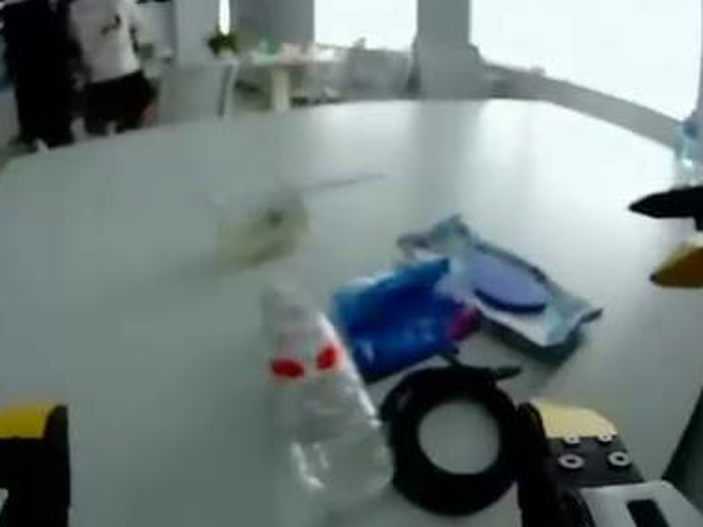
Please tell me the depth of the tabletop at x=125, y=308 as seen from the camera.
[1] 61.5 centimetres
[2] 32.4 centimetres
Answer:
2
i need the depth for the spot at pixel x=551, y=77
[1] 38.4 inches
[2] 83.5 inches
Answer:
2
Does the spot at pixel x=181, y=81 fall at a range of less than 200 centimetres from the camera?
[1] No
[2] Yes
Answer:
2
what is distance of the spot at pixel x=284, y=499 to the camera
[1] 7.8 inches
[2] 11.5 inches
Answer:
1
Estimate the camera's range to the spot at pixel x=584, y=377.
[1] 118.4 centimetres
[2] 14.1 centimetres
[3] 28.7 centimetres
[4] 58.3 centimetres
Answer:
3
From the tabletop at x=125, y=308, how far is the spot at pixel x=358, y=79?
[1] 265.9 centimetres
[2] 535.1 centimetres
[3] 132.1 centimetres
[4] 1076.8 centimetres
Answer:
1
